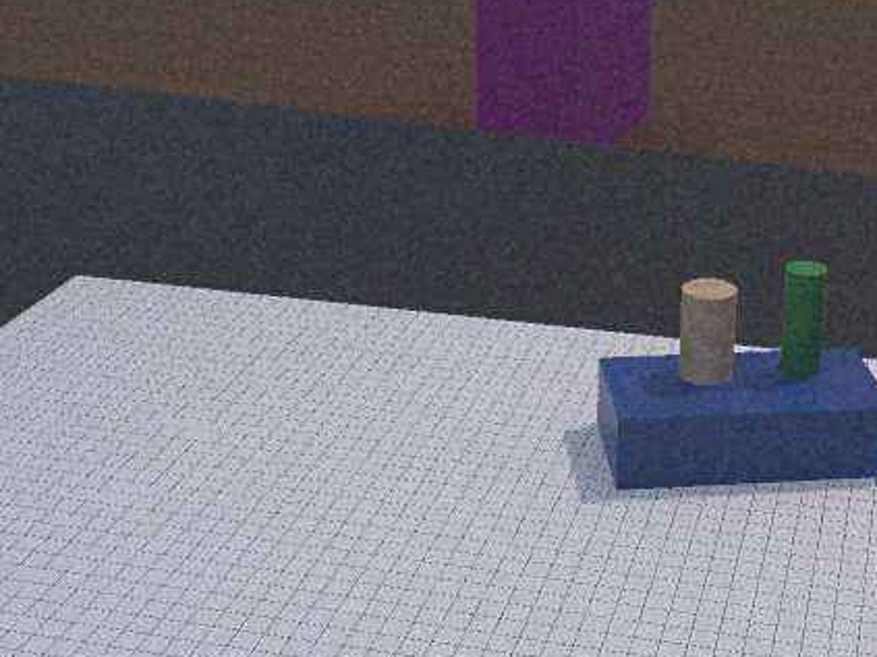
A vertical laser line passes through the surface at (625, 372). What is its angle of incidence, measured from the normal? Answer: Approximately 0°.
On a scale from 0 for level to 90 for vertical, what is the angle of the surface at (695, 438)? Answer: Approximately 90°.
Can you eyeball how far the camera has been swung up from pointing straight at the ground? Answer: Approximately 66°.
